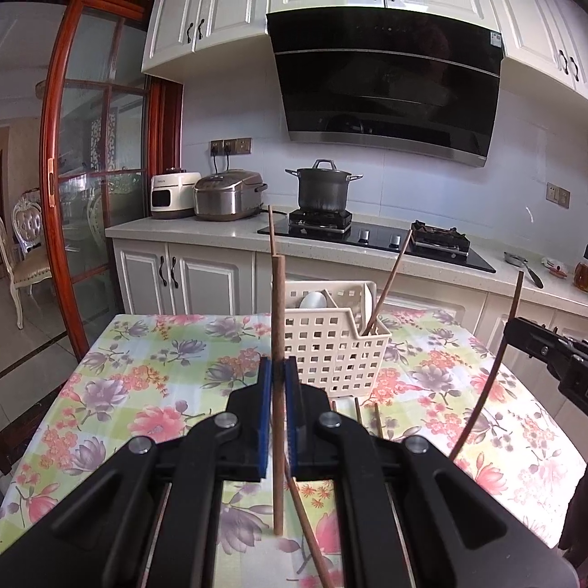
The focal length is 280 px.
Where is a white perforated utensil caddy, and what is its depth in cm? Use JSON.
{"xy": [338, 360], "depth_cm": 33.9}
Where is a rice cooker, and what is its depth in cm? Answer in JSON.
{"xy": [172, 188], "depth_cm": 116.1}
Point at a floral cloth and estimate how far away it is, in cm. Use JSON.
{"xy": [152, 376], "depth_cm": 39.6}
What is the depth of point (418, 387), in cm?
39.1
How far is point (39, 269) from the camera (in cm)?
167.5
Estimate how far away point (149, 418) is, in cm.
31.8
